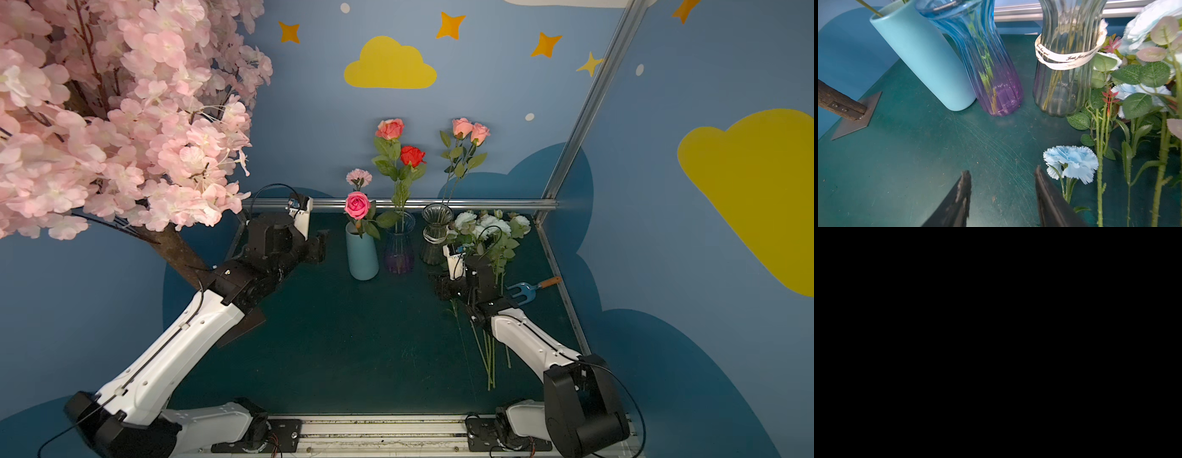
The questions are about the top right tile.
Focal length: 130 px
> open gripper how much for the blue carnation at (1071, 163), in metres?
~0.042 m
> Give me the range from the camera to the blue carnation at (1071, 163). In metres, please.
~0.177 m
